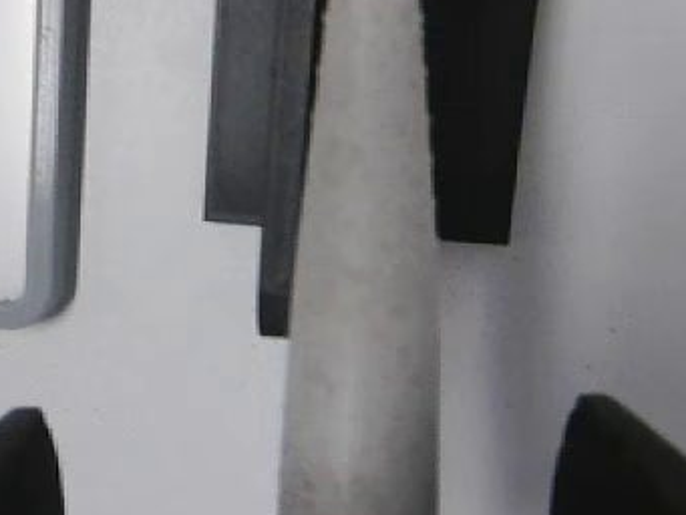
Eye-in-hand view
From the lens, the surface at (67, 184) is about 25.7 cm away.
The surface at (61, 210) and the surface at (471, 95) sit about 10.9 cm from each other.
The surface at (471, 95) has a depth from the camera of 24.5 cm.
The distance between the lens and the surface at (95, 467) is 27.3 cm.
